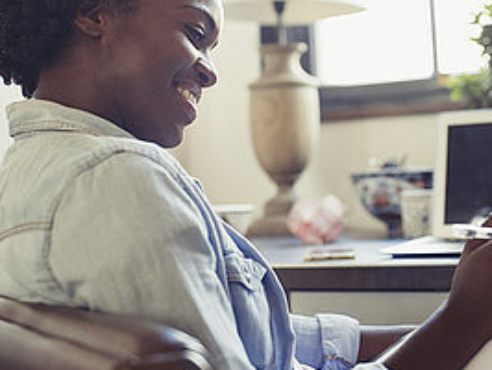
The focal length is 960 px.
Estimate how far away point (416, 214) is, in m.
1.91
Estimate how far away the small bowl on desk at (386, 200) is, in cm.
202.1
